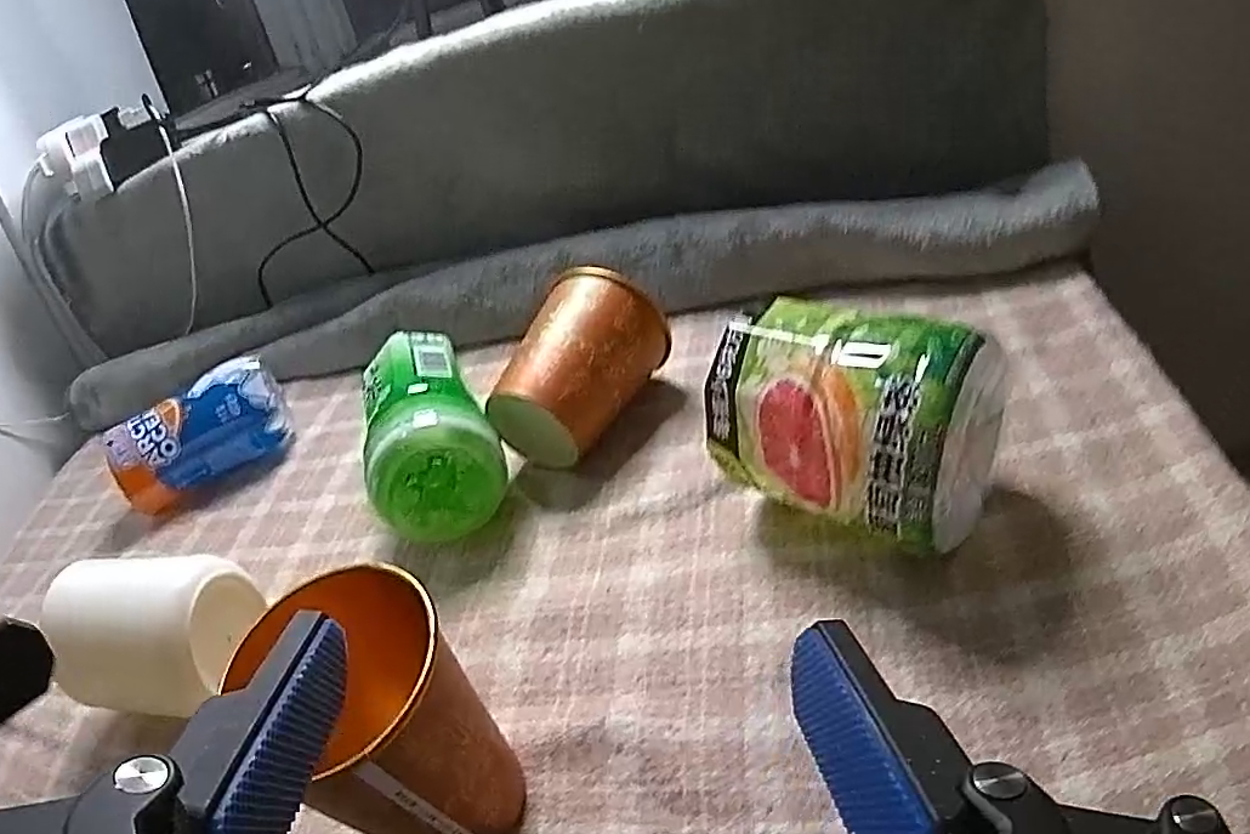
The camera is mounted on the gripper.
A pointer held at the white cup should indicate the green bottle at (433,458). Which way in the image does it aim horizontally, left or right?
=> right
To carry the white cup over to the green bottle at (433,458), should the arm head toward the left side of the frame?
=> no
